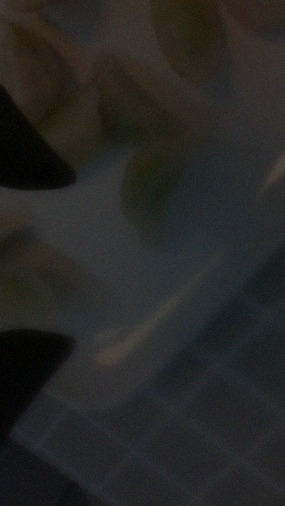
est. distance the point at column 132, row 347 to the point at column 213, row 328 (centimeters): 5
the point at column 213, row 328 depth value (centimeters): 19
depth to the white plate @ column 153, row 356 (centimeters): 19
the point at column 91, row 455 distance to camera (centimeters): 22
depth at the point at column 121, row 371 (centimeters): 20
